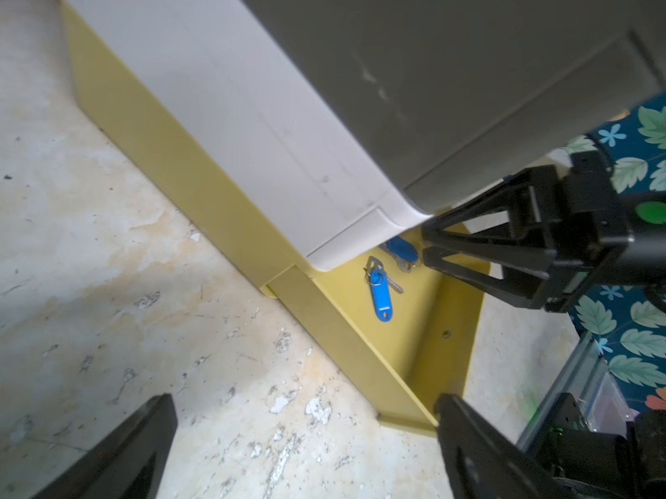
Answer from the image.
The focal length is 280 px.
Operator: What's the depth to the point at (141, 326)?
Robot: 16.3 centimetres
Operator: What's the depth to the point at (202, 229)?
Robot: 19.5 centimetres
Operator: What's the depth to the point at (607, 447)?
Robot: 32.6 centimetres
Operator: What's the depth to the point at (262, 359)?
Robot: 20.1 centimetres
